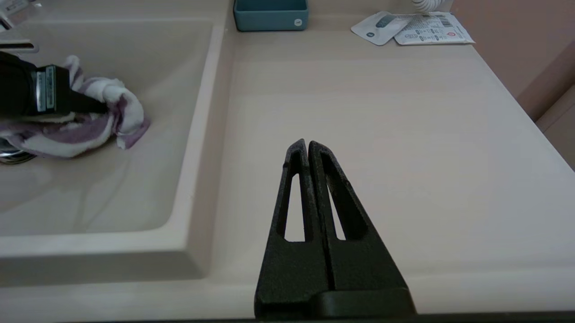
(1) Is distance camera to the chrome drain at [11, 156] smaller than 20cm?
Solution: No.
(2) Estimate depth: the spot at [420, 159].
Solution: Roughly 31.6cm.
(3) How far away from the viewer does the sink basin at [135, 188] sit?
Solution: Roughly 33.9cm.
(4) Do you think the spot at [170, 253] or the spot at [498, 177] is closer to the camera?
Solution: The spot at [170, 253].
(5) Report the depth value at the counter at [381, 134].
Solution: Roughly 33.9cm.
